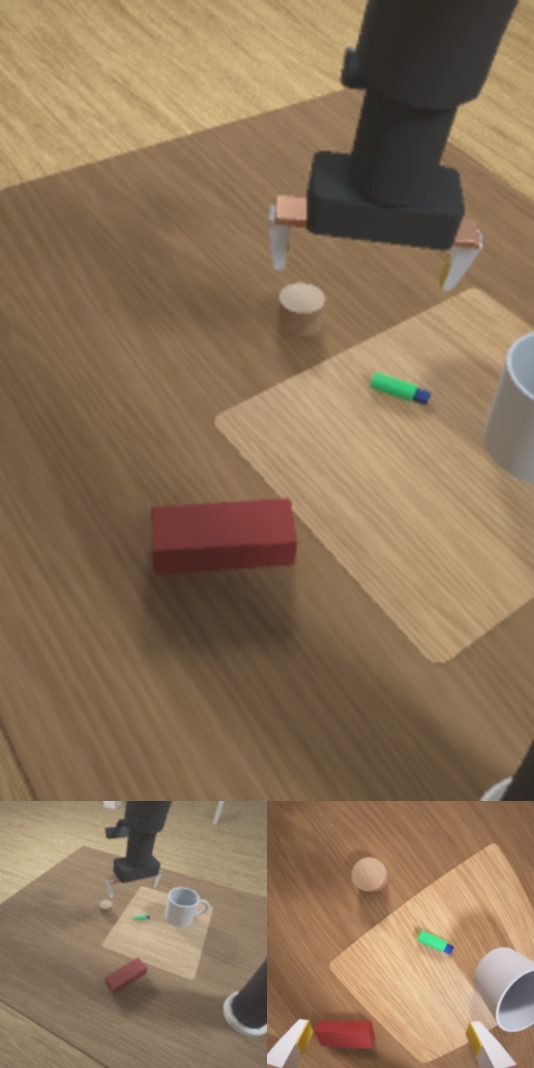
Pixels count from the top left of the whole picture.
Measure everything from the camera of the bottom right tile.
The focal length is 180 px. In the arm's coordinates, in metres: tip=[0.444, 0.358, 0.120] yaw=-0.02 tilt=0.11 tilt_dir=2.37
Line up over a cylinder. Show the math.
Cylinder: at (370, 874)
Going straight down, the gripper lands at: (398, 959)
Offset right in the image ≈ -0.032 m
Offset up in the image ≈ 0.107 m
Image right, in the arm's axes = (cos(yaw), sin(yaw)) = (cos(-0.02), sin(-0.02)) = (1.000, -0.020)
Image up, in the arm's axes = (-sin(yaw), cos(yaw)) = (0.020, 1.000)
Move = offset right * image right + offset up * image up = -0.032 * (1.000, -0.020) + 0.107 * (0.020, 1.000) = (-0.030, 0.108) m
New position = tip + move = (0.444, 0.358) + (-0.030, 0.108) = (0.414, 0.466) m
Length of the move = sqrt((-0.030)^2 + 0.108^2) = 0.112 m
Lined up already (within 0.02 m)? 0.112 >= 0.02, so no
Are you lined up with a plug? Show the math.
Plug: at (434, 943)
Going straight down, the gripper lands at: (398, 959)
Offset right in the image ≈ 0.044 m
Offset up in the image ≈ 0.027 m
Image right, in the arm's axes = (cos(yaw), sin(yaw)) = (cos(-0.02), sin(-0.02)) = (1.000, -0.020)
Image up, in the arm's axes = (-sin(yaw), cos(yaw)) = (0.020, 1.000)
Move = offset right * image right + offset up * image up = 0.044 * (1.000, -0.020) + 0.027 * (0.020, 1.000) = (0.045, 0.026) m
New position = tip + move = (0.444, 0.358) + (0.045, 0.026) = (0.489, 0.384) m
Length of the move = sqrt(0.045^2 + 0.026^2) = 0.052 m
Lined up (within 0.02 m)? 0.052 >= 0.02, so no
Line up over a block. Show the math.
Block: at (345, 1034)
Going straight down, the gripper lands at: (398, 959)
Offset right in the image ≈ -0.079 m
Offset up in the image ≈ -0.119 m
Image right, in the arm's axes = (cos(yaw), sin(yaw)) = (cos(-0.02), sin(-0.02)) = (1.000, -0.020)
Image up, in the arm's axes = (-sin(yaw), cos(yaw)) = (0.020, 1.000)
Move = offset right * image right + offset up * image up = -0.079 * (1.000, -0.020) + (-0.119) * (0.020, 1.000) = (-0.081, -0.117) m
New position = tip + move = (0.444, 0.358) + (-0.081, -0.117) = (0.363, 0.241) m
Length of the move = sqrt((-0.081)^2 + (-0.117)^2) = 0.142 m
Lined up already (within 0.02 m)? 0.142 >= 0.02, so no
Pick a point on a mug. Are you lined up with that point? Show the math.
Mug: at (520, 995)
Going straight down, the gripper lands at: (398, 959)
Offset right in the image ≈ 0.186 m
Offset up in the image ≈ -0.043 m
Image right, in the arm's axes = (cos(yaw), sin(yaw)) = (cos(-0.02), sin(-0.02)) = (1.000, -0.020)
Image up, in the arm's axes = (-sin(yaw), cos(yaw)) = (0.020, 1.000)
Move = offset right * image right + offset up * image up = 0.186 * (1.000, -0.020) + (-0.043) * (0.020, 1.000) = (0.185, -0.047) m
New position = tip + move = (0.444, 0.358) + (0.185, -0.047) = (0.629, 0.311) m
Length of the move = sqrt(0.185^2 + (-0.047)^2) = 0.191 m
Lined up (within 0.02 m)? 0.191 >= 0.02, so no
